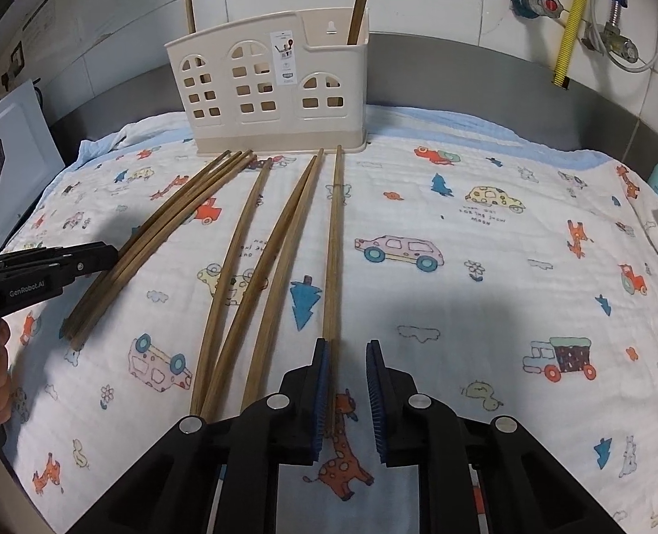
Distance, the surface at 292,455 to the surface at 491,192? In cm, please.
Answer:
24.1 cm.
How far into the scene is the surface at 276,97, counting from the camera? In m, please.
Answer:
0.222 m.
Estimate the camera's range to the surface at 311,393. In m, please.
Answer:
0.083 m.
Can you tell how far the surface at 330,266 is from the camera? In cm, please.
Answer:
16.8 cm.
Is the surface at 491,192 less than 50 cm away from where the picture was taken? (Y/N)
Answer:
Y.
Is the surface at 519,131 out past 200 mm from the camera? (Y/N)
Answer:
Y.
